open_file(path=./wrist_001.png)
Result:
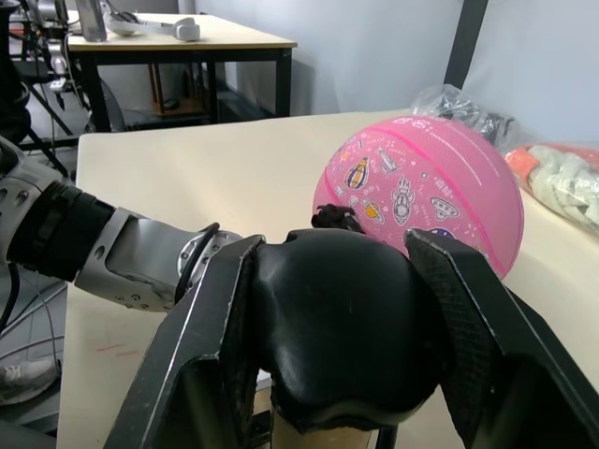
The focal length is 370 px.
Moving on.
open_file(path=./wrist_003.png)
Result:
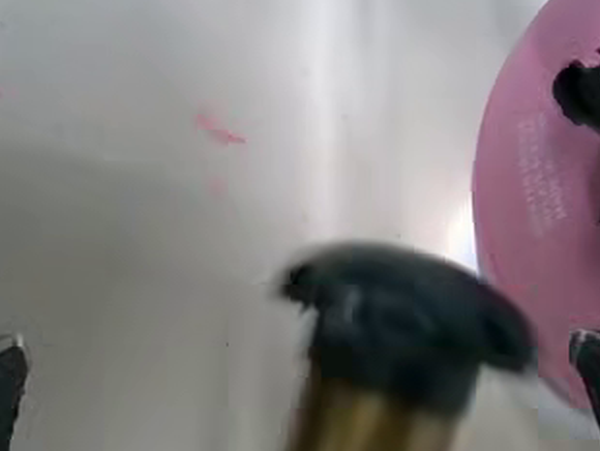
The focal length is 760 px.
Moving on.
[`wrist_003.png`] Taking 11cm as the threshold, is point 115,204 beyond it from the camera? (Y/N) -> Y
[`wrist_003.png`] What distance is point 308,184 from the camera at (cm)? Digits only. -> 29.0
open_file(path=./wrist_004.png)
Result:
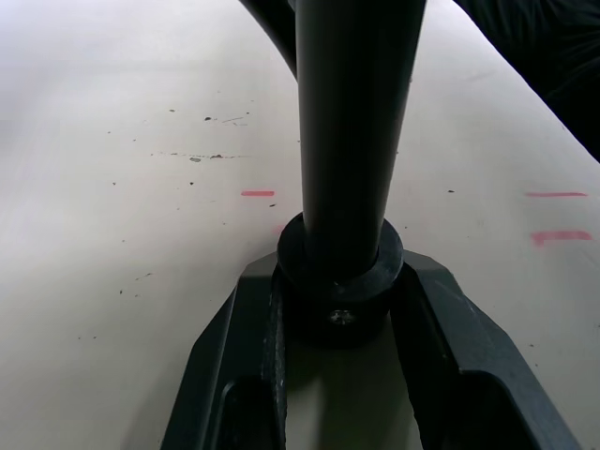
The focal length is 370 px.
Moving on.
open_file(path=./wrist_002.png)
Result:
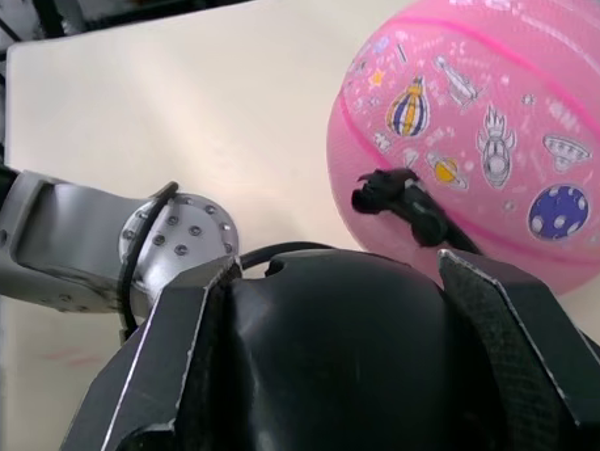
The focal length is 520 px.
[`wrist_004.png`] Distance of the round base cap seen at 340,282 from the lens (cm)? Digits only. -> 7.4
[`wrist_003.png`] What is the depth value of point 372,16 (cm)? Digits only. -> 35.3
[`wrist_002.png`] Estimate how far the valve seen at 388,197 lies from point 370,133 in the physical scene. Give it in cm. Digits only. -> 4.5
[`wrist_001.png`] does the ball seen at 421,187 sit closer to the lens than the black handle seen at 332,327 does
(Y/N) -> N
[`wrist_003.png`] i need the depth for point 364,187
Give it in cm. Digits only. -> 29.9
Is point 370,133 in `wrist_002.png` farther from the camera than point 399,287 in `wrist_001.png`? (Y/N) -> Y
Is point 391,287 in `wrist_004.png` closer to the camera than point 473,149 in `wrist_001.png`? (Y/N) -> Y
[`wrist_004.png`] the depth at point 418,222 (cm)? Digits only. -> 11.8
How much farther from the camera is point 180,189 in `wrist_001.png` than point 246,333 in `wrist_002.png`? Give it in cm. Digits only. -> 44.6
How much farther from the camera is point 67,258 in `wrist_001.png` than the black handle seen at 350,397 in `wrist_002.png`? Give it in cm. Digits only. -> 16.2
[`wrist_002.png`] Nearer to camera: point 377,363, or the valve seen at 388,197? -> point 377,363
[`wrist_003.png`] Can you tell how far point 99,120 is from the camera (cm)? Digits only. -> 27.0
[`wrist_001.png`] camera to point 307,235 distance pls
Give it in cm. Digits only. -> 8.7
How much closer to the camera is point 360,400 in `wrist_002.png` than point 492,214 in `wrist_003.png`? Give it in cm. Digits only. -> 16.7
